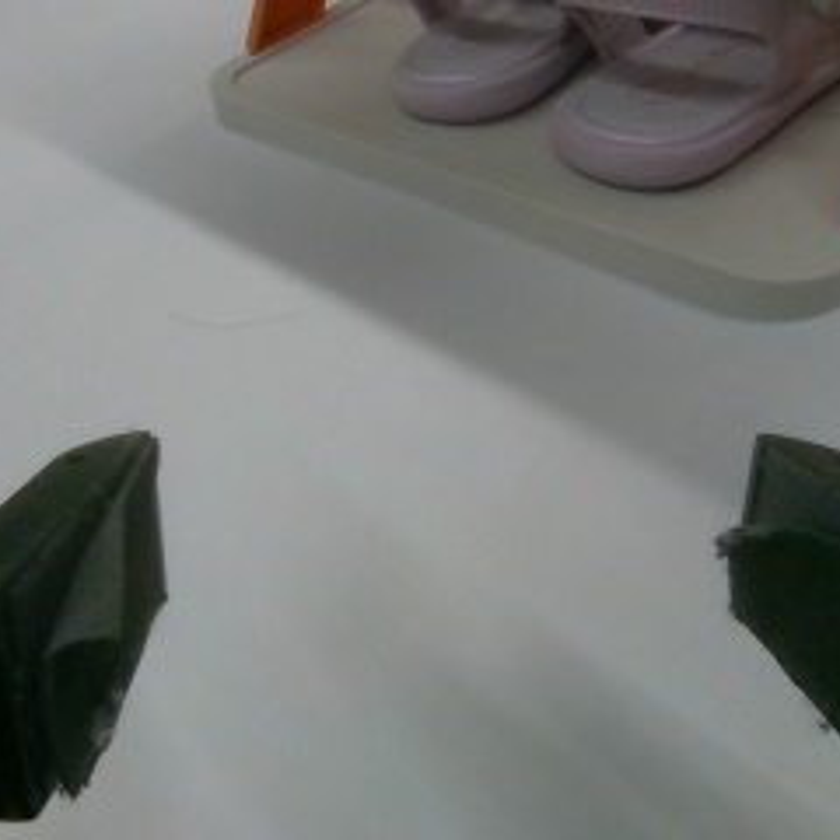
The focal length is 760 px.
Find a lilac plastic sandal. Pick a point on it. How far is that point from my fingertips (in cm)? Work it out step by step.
Where the fingertips would meet: pixel (437, 464), depth ≈ 11.2 cm
Lilac plastic sandal: pixel (498, 47), depth ≈ 24.8 cm
Forward = object depth − fingertip depth = 24.8 − 11.2 = 13.6 cm
Right of the fingertips ≈ 3.1 cm
Down from the fingertips ≈ -12.9 cm
Distance = √(forward² + right² + down²) = √(13.6² + 3.1² + (-12.9)²) = 19.0 cm
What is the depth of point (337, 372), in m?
0.194
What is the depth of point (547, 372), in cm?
18.3
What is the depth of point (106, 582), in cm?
7.9
